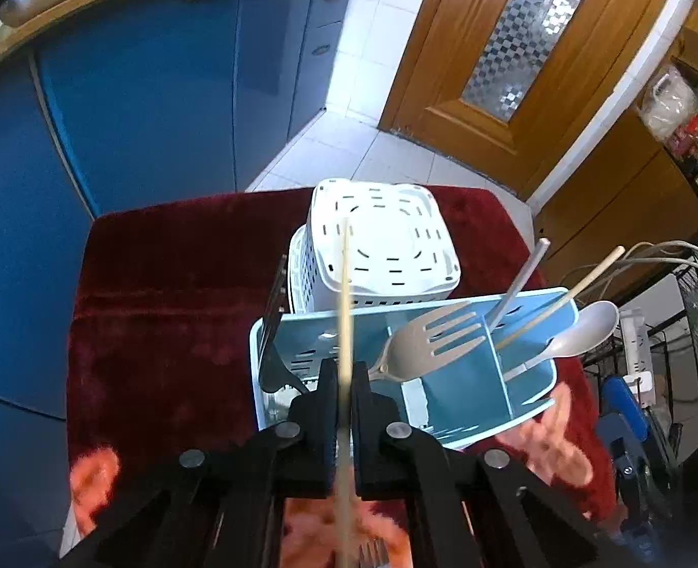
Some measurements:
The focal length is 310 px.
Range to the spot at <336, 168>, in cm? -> It's about 124.8 cm away.
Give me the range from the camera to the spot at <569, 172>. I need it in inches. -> Its depth is about 44.7 in.
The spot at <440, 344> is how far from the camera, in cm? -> It's roughly 13.3 cm from the lens.
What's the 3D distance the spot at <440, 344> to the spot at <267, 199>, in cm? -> Around 27.5 cm.
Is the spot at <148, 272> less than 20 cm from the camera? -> nope
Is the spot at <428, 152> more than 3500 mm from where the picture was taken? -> nope
